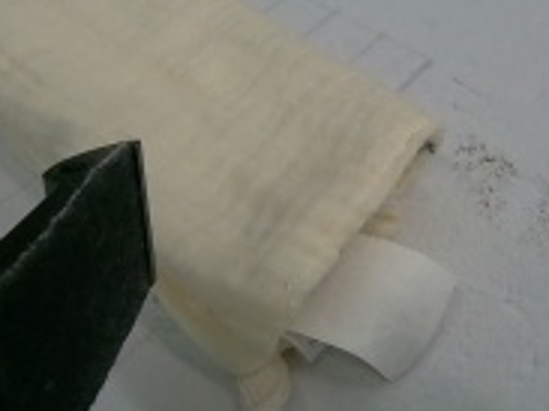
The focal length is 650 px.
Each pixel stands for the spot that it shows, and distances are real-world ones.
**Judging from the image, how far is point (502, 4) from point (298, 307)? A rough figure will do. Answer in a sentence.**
Measured in 3D, the distance from point (502, 4) to point (298, 307) is 6 inches.

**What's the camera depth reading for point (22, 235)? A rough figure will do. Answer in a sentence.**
The distance from the camera to point (22, 235) is 3 inches.

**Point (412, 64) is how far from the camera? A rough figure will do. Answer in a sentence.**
Point (412, 64) lies at roughly 8 inches from the camera.

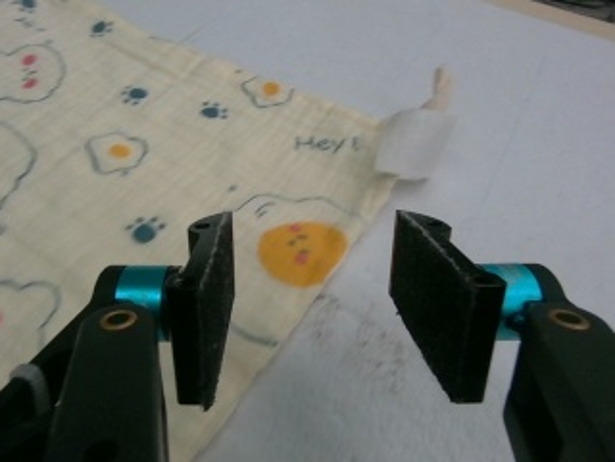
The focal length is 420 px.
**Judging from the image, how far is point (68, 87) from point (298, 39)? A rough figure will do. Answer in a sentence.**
Measured in 3D, the distance from point (68, 87) to point (298, 39) is 6 inches.

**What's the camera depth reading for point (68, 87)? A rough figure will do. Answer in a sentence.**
The distance from the camera to point (68, 87) is 9 inches.

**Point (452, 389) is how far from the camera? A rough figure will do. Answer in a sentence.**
Point (452, 389) lies at roughly 3 inches from the camera.

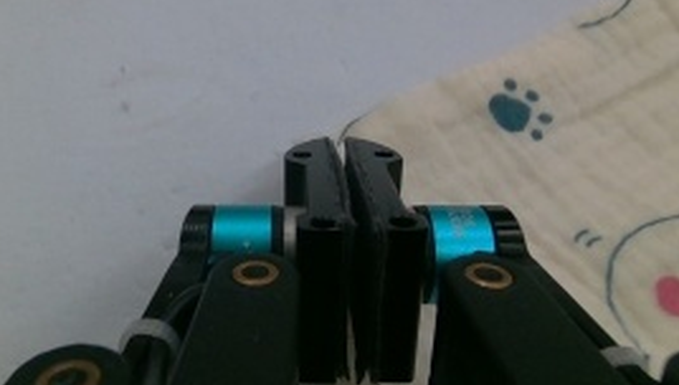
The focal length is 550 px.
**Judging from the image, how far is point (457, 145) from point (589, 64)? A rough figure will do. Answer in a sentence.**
Measured in 3D, the distance from point (457, 145) to point (589, 64) is 2 inches.

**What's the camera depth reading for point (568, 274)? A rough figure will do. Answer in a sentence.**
The distance from the camera to point (568, 274) is 5 inches.

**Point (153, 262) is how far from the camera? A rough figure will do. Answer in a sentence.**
Point (153, 262) lies at roughly 5 inches from the camera.

